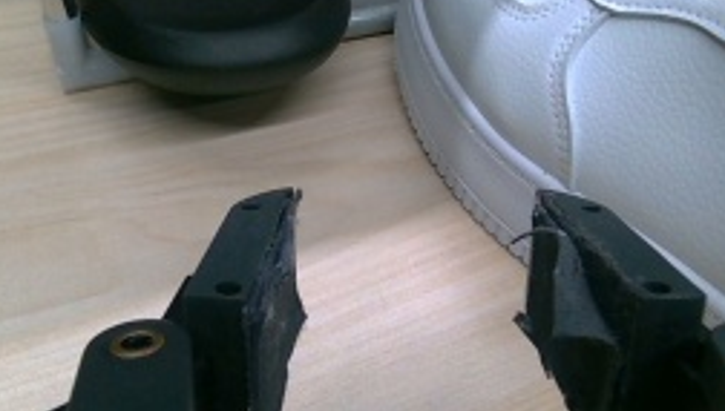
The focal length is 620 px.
Of the pair the spot at pixel [171, 81] and the spot at pixel [671, 107], the one farther out is the spot at pixel [171, 81].
Along the camera's viewing axis, the spot at pixel [263, 260] is 8.3 cm out.
Looking through the camera, the spot at pixel [237, 389] is about 7.4 cm away.
From the look of it, the spot at pixel [263, 297] is 8.1 cm from the camera.
Of the spot at pixel [67, 165] and the spot at pixel [375, 107], the one farther from the camera is the spot at pixel [375, 107].
A straight line from the spot at pixel [263, 260] to the spot at pixel [67, 165] would be 13.7 cm long.
